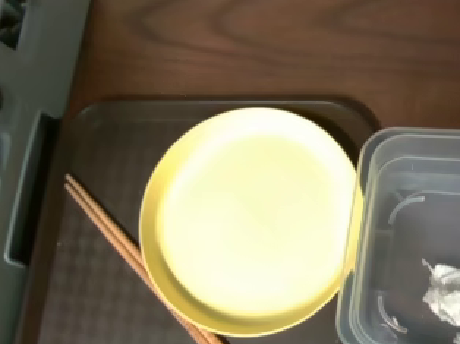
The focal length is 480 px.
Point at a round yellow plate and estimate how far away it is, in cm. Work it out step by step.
Location: (245, 212)
Opposite edges: (226, 334), (262, 109)
Size in the image = sqrt((262 - 226)^2 + (334 - 109)^2) = 228 px
True size: about 18.8 cm
Distance = focal length * true size / size in the image = 480 * 18.8 / 228 = 39.6 cm
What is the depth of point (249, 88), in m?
0.424
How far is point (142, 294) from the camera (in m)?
0.414
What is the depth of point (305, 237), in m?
0.379
